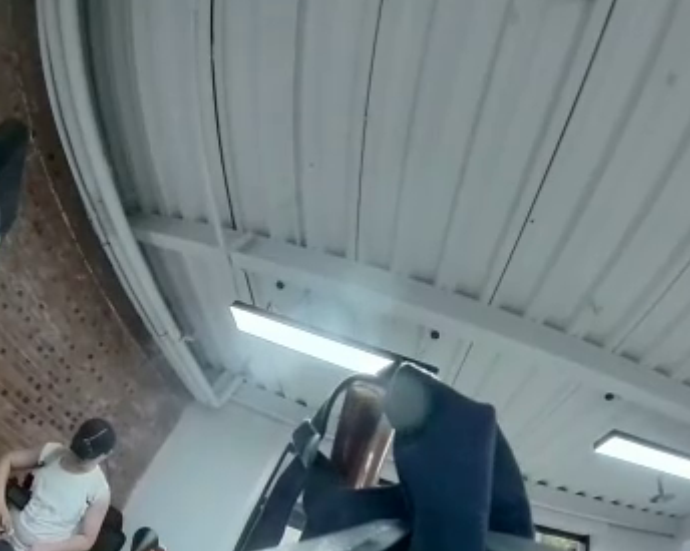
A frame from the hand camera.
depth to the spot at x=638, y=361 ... 1.04 m
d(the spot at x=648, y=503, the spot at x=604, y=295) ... 2.71 m
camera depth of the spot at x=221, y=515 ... 2.22 m
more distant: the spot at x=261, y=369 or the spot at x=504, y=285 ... the spot at x=261, y=369
